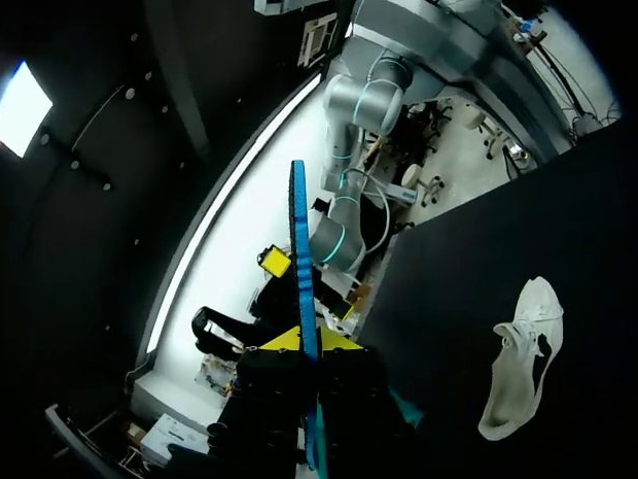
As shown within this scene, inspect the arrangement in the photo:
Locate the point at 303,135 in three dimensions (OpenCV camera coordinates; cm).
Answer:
(-28.6, -192.3, 369.4)

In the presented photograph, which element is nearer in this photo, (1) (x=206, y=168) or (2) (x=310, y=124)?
(1) (x=206, y=168)

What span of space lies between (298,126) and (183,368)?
4.742 m

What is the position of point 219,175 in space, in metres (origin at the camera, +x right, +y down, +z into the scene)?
(-1.492, -0.970, 2.943)

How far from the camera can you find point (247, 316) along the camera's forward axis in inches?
114.98

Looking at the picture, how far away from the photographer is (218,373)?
2.652 m

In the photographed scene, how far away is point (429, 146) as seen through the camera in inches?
114.50

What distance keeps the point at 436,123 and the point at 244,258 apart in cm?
397.2

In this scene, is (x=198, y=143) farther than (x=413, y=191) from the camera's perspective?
No

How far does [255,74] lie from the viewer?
301.0 centimetres

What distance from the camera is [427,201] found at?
247.3 cm

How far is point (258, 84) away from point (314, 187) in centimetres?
241.4

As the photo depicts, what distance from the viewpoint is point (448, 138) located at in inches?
100.81

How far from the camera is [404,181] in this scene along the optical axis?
242.5 cm

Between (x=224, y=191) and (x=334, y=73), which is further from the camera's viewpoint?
(x=334, y=73)

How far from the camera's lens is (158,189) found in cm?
242.5

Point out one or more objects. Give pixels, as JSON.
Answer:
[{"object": "insole", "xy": [300, 239]}]

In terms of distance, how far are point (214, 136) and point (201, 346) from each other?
3.107 metres
